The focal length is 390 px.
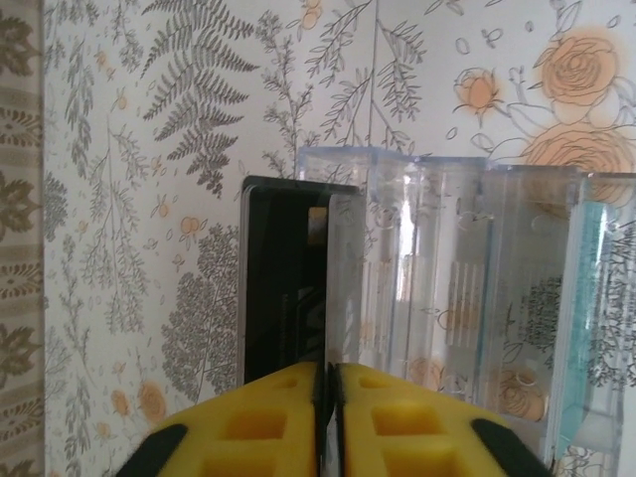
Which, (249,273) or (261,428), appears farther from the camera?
(249,273)

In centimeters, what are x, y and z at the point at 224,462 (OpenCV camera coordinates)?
(-1.5, 3.4, 5.8)

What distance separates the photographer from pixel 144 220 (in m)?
0.282

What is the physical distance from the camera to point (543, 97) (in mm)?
165

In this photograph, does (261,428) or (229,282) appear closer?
(261,428)

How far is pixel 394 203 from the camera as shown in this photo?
0.196m

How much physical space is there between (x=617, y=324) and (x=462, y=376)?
69 millimetres

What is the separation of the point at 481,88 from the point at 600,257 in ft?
0.292

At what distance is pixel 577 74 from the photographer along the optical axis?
6.25 inches

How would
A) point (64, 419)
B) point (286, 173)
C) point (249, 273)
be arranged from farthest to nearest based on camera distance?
point (64, 419) > point (286, 173) > point (249, 273)

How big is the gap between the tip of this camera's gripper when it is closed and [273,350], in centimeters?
1.7

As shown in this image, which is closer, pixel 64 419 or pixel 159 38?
pixel 159 38

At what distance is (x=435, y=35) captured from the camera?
183mm

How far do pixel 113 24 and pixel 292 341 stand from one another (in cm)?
29.6

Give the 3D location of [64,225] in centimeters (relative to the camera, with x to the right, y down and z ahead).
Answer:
(-22.0, -1.2, 32.8)

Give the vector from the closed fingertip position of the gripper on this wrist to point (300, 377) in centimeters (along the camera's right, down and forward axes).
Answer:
(-0.6, -0.5, -1.2)

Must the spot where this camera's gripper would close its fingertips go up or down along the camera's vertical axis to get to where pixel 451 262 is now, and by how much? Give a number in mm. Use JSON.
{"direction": "up", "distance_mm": 23}

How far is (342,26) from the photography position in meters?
0.203

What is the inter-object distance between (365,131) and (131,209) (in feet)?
0.618

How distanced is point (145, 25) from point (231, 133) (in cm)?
11.1

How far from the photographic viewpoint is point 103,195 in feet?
0.989

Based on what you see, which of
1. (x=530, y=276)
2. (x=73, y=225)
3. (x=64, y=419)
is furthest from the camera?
(x=64, y=419)

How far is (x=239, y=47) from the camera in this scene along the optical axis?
0.766 feet

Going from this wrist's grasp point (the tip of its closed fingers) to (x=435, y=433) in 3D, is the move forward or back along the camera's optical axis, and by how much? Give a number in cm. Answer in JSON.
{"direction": "back", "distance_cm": 3.3}

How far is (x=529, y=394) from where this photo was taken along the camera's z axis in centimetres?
17.4

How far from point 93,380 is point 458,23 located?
1.205 feet

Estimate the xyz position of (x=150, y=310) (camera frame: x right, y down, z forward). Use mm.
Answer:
(-127, 53, 286)
